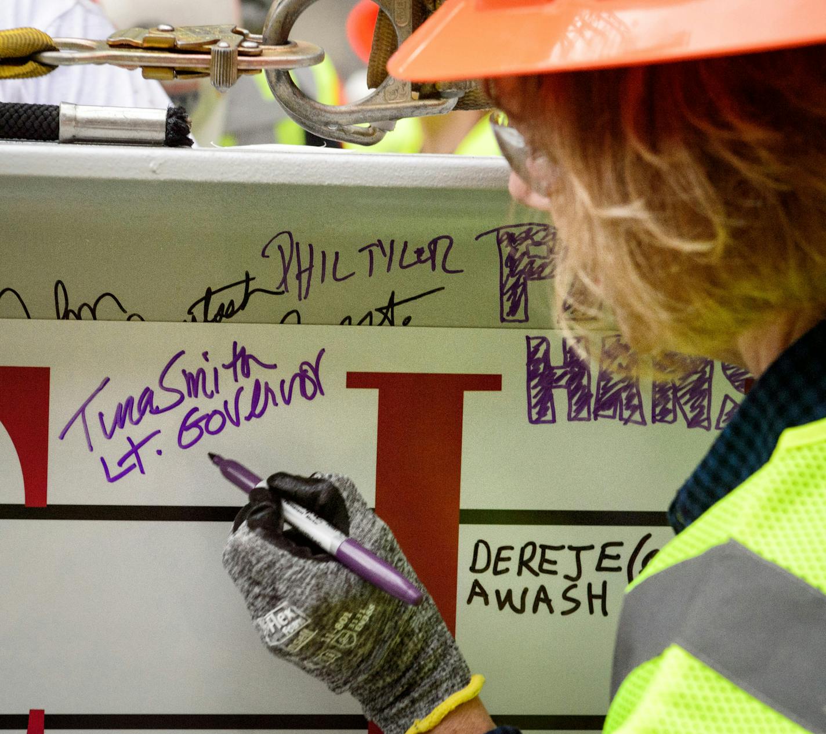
**Question:** Estimate the purple marker's real width, not how big it looks in the image. Tell me briefly.
**Answer:** Looks like 12 millimeters.

**Question:** Could you estimate how far the purple marker is from the camera? Tell me briefly.
**Answer:** The camera is 675 millimeters from the purple marker.

**Question:** Compute the real length of the purple marker. Tell me briefly.
**Answer:** Around 142 millimeters, longest side.

